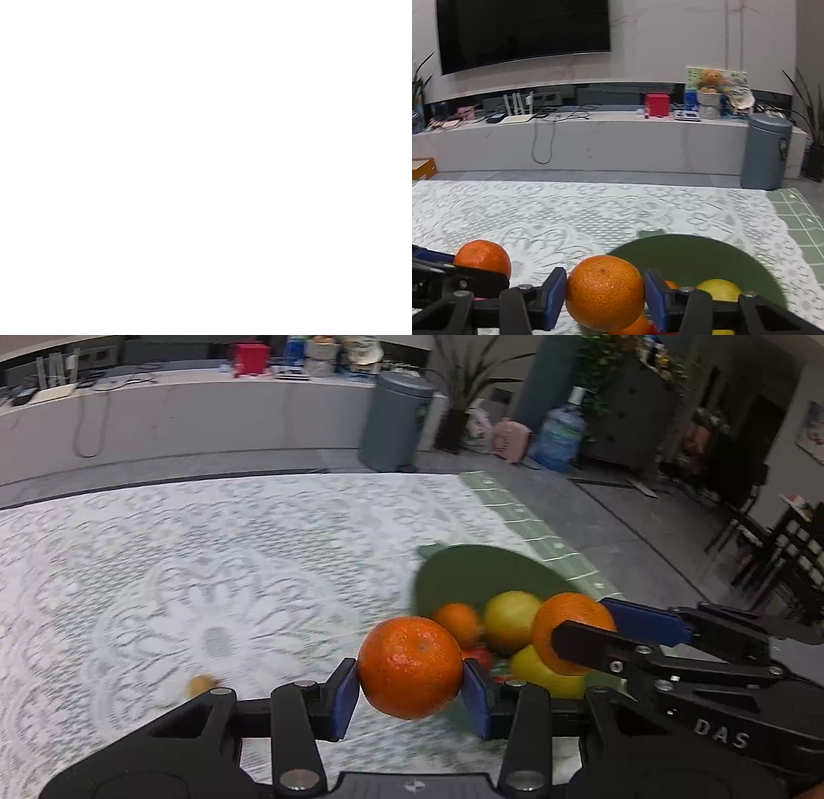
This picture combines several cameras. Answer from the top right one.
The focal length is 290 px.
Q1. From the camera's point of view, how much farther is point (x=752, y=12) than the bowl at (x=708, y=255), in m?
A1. 1.2 metres

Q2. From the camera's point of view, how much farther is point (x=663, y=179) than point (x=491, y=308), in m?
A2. 1.6 metres

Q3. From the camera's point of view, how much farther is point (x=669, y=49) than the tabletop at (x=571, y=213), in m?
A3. 1.2 metres

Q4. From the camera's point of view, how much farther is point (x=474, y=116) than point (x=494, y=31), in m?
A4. 0.3 metres

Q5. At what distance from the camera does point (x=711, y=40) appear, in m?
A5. 1.6 metres

